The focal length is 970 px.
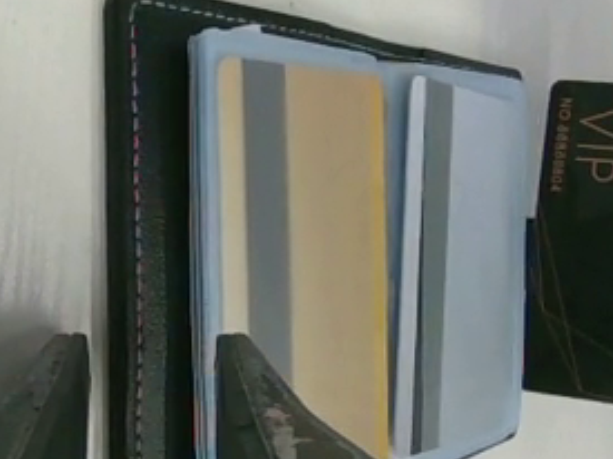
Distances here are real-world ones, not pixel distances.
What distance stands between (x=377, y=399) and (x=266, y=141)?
65 mm

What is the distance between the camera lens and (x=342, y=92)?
0.639 ft

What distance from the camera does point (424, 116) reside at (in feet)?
0.732

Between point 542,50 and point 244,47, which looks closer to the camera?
point 244,47

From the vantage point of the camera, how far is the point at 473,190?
9.72 inches

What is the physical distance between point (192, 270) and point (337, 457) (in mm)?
72

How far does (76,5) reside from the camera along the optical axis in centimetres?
14.9

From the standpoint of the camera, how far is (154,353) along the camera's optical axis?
158 millimetres

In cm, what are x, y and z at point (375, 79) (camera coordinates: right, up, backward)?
(1.4, 3.1, -20.5)

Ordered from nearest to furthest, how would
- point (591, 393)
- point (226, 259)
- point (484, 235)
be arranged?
1. point (226, 259)
2. point (484, 235)
3. point (591, 393)

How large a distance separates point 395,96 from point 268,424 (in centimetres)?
12.3

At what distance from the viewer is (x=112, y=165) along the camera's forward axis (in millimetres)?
154

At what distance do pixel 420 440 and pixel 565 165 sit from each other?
0.290 ft

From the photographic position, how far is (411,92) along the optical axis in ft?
0.717

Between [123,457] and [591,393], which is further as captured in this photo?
[591,393]

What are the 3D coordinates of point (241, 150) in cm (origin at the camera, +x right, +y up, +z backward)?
(-1.2, 1.4, -16.7)

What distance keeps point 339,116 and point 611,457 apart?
22.4 cm

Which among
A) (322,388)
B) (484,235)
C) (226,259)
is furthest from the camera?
(484,235)

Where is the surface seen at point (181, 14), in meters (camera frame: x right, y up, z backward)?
(-0.022, 0.037, -0.164)

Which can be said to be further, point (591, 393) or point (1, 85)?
point (591, 393)

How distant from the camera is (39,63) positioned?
5.62 inches

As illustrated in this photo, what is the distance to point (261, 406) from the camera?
110 mm
